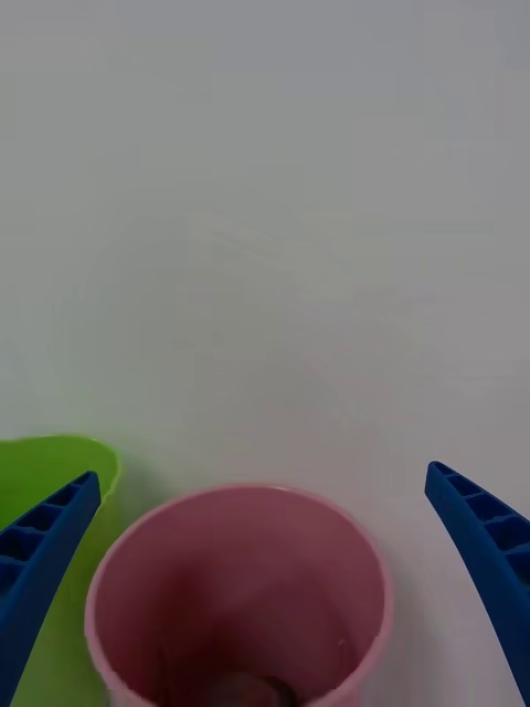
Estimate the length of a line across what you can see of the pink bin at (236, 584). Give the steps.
Real size ≈ 15.9 cm
Opposite edges: (88, 595), (392, 595)
Size in the image = 392 - 88 = 304 px
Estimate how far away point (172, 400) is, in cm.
37.6
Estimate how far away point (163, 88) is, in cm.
29.9
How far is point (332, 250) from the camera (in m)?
0.277
